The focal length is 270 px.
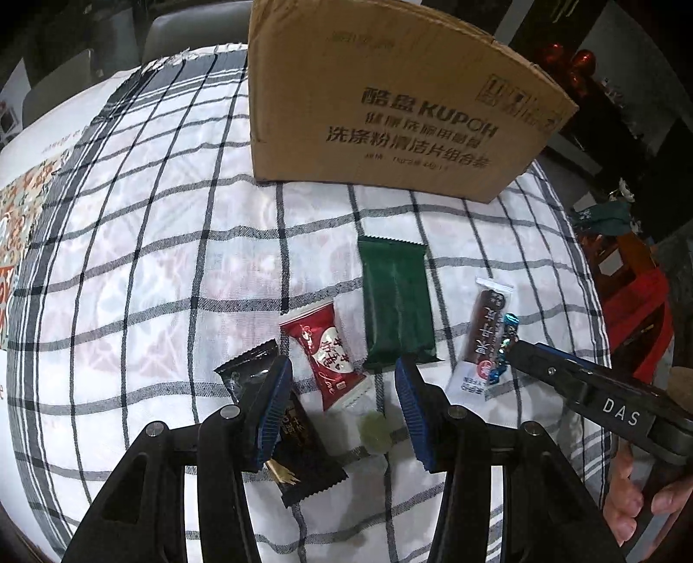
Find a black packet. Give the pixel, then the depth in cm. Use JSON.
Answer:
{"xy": [302, 451], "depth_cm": 12.9}

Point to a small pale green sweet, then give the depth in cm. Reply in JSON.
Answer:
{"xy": [374, 431], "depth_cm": 14.3}

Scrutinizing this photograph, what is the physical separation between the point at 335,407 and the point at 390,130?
17.9 centimetres

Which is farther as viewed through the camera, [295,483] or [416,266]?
[416,266]

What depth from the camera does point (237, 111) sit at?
0.744ft

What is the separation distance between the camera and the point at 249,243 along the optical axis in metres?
0.175

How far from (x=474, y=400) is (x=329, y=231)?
6.20 inches

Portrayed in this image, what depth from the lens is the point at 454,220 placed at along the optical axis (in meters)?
0.221

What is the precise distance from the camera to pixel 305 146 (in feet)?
0.534

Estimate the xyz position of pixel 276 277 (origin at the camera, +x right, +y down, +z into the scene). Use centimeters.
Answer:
(-4.3, -1.1, 17.1)

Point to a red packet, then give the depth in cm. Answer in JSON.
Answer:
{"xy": [327, 357], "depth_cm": 14.2}

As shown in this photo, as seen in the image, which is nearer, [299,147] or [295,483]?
[295,483]

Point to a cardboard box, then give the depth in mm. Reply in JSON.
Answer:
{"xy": [390, 108], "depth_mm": 134}

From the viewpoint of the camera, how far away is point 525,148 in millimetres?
156

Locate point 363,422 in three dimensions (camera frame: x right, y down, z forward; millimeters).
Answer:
(12, 77, 147)

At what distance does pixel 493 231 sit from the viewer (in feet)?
0.747

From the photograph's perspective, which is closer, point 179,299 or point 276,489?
point 276,489

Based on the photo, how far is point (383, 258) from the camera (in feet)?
0.593

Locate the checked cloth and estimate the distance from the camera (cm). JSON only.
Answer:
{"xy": [173, 259], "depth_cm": 16.0}

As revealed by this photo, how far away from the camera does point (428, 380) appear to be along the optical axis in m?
0.166

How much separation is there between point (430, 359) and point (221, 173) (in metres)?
0.218

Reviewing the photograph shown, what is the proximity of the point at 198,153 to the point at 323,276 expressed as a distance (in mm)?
173
